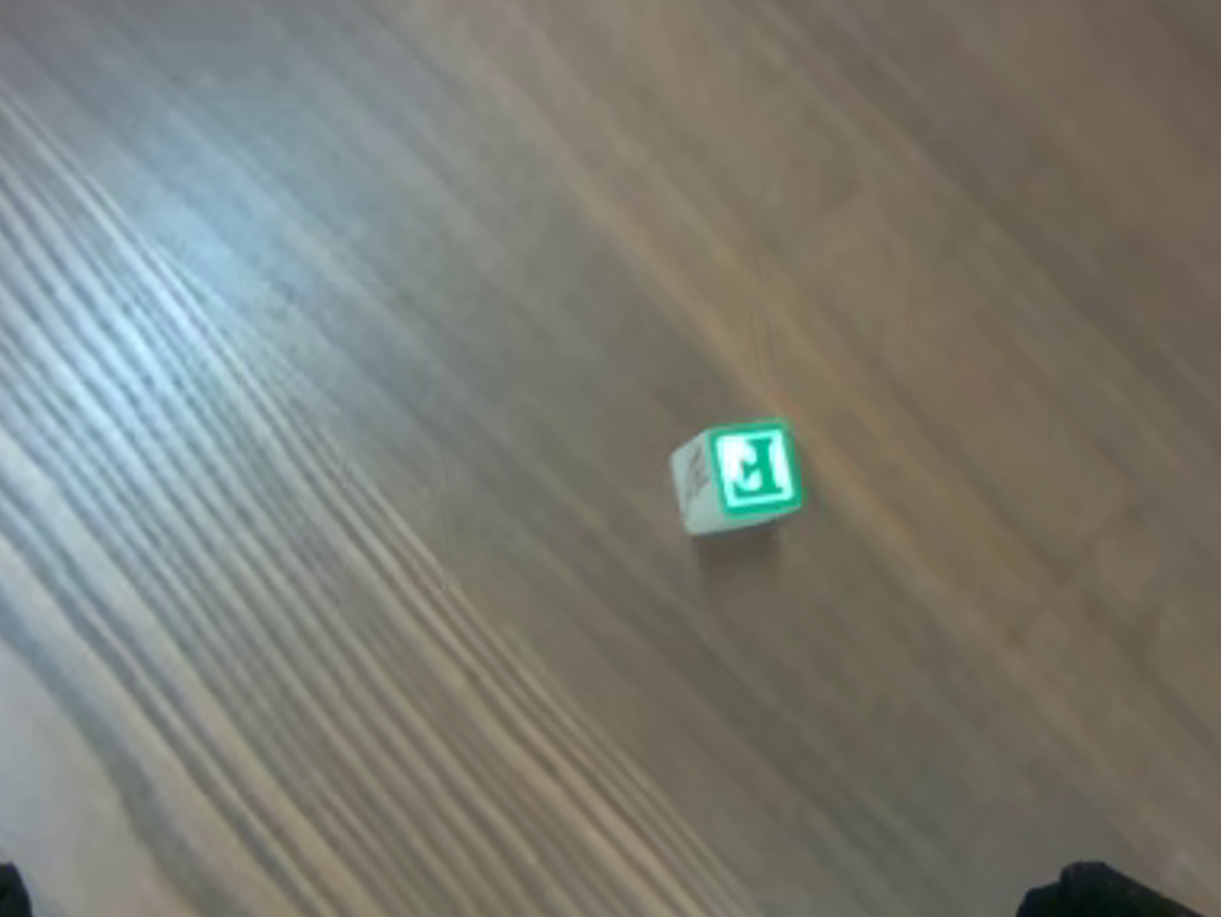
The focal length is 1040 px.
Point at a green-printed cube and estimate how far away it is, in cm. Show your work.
Pixel: (732, 466)
Edges: (678, 489), (797, 463)
Apparent size = sqrt((797 - 678)^2 + (489 - 463)^2) = 122 px
True size: about 3.9 cm
Distance from the camera = focal length * true size / apparent size = 1040 * 3.9 / 122 = 33.2 cm
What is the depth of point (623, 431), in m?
0.36
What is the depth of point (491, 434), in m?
0.35
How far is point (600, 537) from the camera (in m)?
0.35
